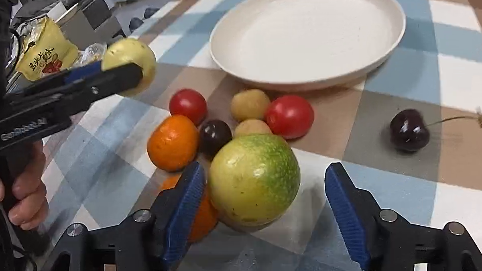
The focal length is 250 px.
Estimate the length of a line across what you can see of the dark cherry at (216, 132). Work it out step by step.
Physical size: about 3.2 cm
Edges: (198, 149), (226, 123)
Apparent size = sqrt((226 - 198)^2 + (149 - 123)^2) = 38 px
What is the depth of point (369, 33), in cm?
26.0
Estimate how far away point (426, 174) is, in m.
0.14
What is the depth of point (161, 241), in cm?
6.7
